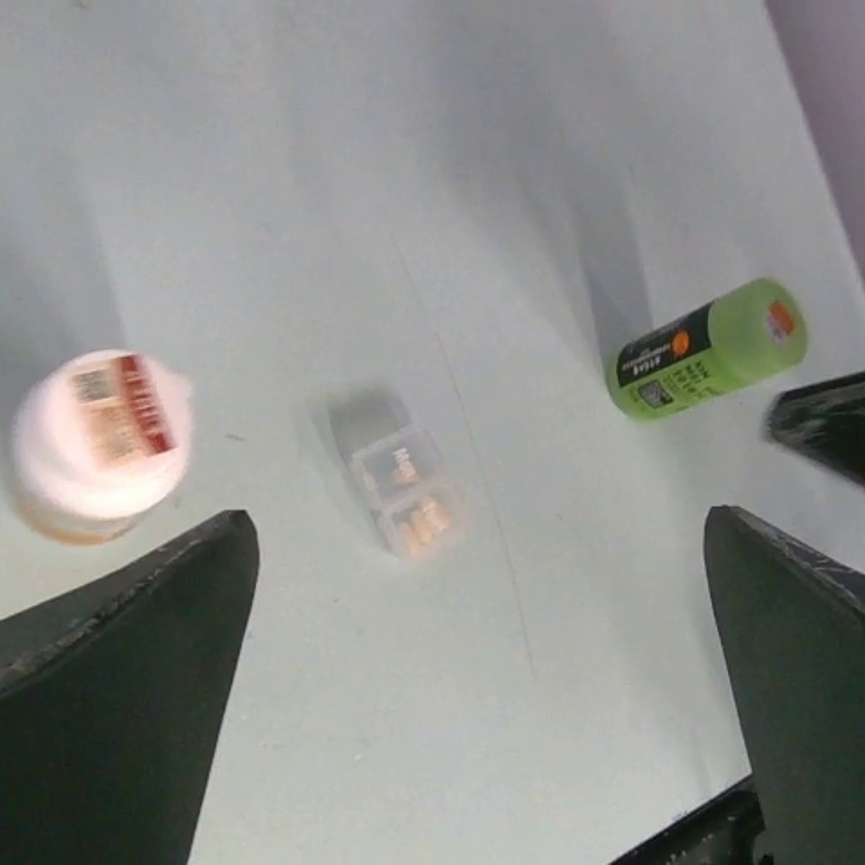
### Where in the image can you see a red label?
101,442

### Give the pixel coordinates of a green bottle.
710,352

